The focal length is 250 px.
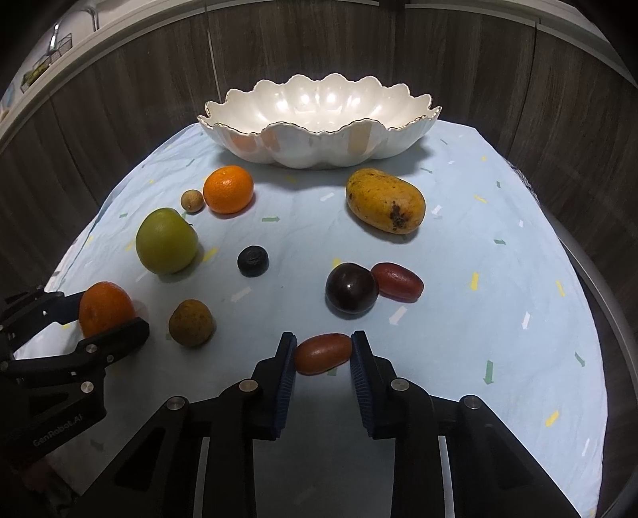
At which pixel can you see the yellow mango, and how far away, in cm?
(385, 199), 15.2 cm

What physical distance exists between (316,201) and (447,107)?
44.0cm

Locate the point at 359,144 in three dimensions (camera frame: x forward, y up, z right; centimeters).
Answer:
(17.5, 10.3, 3.0)

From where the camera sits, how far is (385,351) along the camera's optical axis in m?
0.12

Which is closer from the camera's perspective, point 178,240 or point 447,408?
point 447,408

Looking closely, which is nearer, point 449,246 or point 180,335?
point 180,335

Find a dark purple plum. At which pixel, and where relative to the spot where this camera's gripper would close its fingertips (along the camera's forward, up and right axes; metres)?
[352,288], offset (-0.004, 0.029, 0.014)

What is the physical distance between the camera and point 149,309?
0.14 meters

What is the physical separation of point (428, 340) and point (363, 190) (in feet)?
0.35

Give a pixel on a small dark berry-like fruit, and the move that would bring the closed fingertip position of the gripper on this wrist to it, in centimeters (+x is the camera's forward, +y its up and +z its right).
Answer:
[252, 261], offset (2.3, 4.5, -4.6)

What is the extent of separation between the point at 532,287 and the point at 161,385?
0.854 ft

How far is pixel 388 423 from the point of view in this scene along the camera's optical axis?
60 millimetres

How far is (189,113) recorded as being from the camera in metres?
0.39

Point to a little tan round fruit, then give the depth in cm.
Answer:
(192, 200), 19.1 cm

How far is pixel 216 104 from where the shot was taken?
0.792 ft

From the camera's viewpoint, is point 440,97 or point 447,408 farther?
point 440,97

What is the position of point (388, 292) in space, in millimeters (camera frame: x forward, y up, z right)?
(138, -10, 38)

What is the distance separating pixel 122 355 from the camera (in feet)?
0.32

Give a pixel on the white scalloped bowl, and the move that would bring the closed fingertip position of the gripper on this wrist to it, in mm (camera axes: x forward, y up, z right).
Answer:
(319, 151), offset (55, 137, -4)

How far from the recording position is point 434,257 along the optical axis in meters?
0.16

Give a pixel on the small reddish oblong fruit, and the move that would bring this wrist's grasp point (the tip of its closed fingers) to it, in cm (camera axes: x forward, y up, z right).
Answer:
(323, 354), offset (-2.0, 0.0, -0.1)

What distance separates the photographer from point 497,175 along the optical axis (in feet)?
0.75

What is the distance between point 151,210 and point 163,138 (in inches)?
13.79
